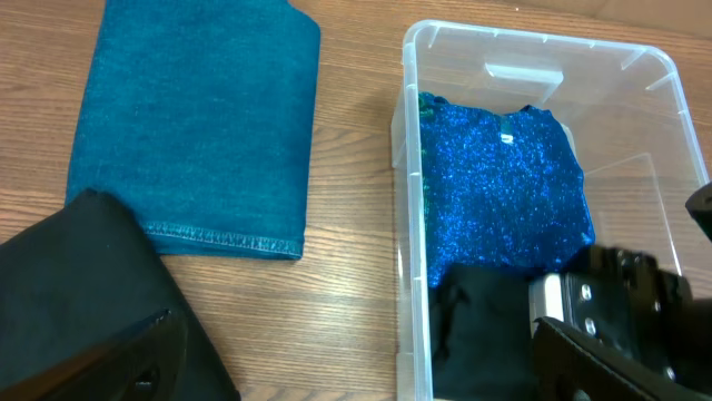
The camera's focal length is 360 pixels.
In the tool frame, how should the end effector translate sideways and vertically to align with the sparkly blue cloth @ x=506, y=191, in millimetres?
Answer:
Right: 157 mm, then down: 86 mm
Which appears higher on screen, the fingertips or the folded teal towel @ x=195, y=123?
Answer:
The folded teal towel @ x=195, y=123
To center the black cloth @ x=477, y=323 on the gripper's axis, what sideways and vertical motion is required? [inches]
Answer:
Right: 4.2 in, then down: 6.6 in
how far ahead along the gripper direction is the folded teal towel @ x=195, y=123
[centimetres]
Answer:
27.8 cm
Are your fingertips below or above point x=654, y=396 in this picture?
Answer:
Above
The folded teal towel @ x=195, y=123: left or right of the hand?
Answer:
Left
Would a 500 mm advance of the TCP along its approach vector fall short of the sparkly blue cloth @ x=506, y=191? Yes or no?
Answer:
No
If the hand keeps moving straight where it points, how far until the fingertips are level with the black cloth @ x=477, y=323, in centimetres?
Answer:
17.2 cm
